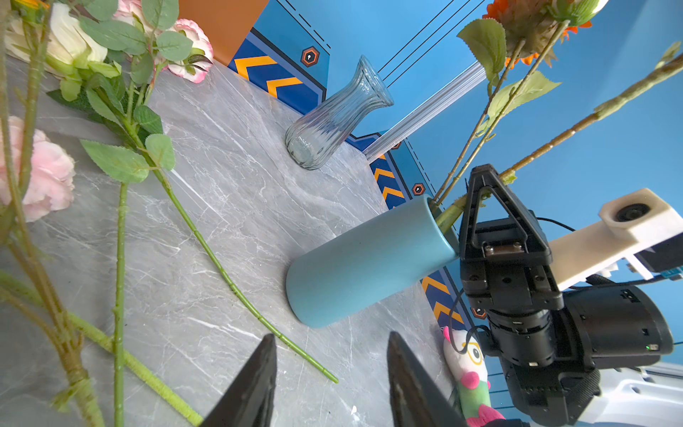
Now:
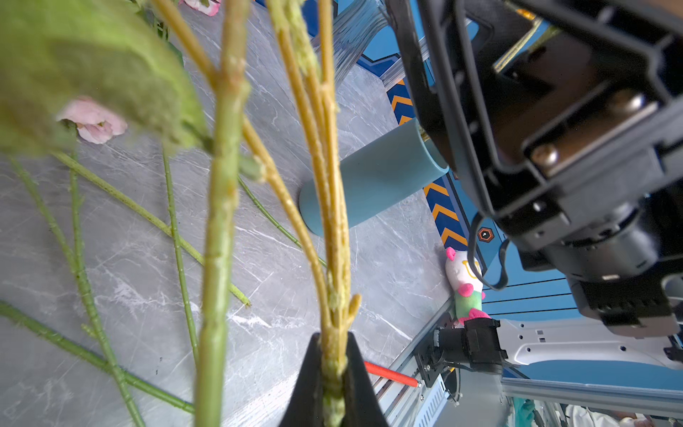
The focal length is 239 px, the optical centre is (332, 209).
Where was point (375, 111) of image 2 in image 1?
[360, 182]
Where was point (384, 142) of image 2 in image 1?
[389, 220]
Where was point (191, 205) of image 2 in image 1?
[148, 297]
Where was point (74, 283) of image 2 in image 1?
out of view
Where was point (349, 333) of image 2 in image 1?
moved
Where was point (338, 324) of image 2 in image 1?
moved
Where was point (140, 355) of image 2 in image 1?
out of view
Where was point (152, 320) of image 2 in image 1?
out of view
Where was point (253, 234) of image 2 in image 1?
[227, 331]
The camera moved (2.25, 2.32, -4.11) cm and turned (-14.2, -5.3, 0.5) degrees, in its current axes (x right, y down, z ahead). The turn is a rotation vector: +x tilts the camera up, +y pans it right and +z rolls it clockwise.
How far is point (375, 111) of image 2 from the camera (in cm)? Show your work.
Match in image 1: (360, 182)
Lens distortion: small, but non-square pixels can throw off triangulation
Depth ~ 74.0 cm
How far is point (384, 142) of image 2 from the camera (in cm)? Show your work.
Match in image 1: (389, 220)
Lens distortion: small
With the camera's turn undone = (389, 220) rotated by (14.2, 5.3, -0.5) degrees = (414, 159)
Disparity in x = 414 - 384 = 30 px
Pixels from centre = 414 - 332 = 82 px
Depth = (focal length * move right - pixels from centre * move ahead) / disparity = (239 * 2.25 - 82 * (-4.11)) / 30 = (537.75 - (-337.02)) / 30 = 874.77 / 30 = 29.2 cm
